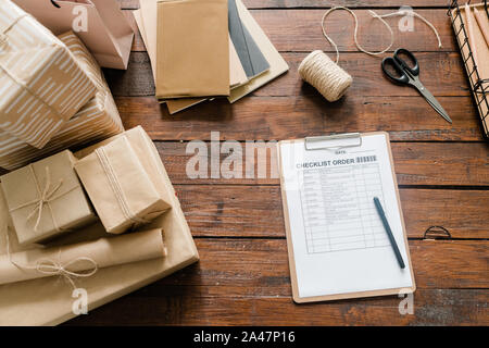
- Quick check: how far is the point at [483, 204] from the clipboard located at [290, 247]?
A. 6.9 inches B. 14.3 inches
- B
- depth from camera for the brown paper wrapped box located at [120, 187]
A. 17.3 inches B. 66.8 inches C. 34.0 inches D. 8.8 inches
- C
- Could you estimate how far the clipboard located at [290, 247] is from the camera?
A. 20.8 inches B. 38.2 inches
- B
